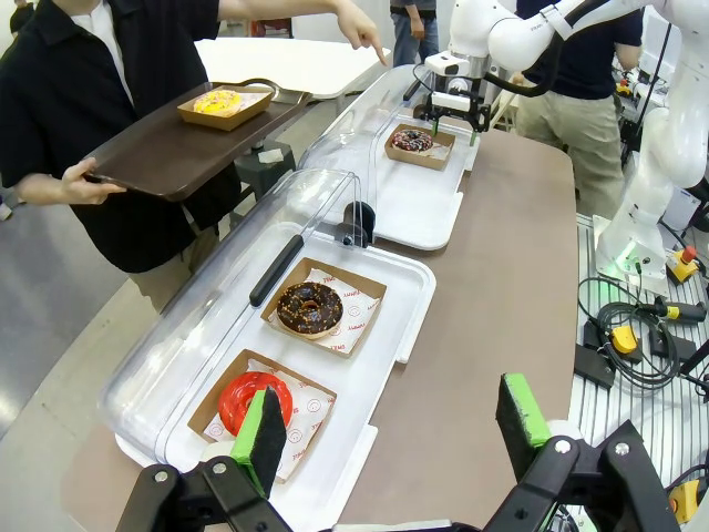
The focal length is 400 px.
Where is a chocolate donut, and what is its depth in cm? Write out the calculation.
Position in the image: (308, 309)
Opposite edges: (282, 295), (338, 323)
Span in pixels = √((338 − 282)² + (323 − 295)²) = 63 px
True span ≈ 9.1 cm
Depth = focal length × true span / span in pixels = 400 × 9.1 / 63 = 57.8 cm
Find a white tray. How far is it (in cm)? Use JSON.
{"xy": [311, 501], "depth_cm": 40.5}
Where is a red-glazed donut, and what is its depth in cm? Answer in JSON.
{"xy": [235, 399], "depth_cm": 46.2}
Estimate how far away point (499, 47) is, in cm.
59.8
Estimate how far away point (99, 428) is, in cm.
44.9
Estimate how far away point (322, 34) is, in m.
2.48
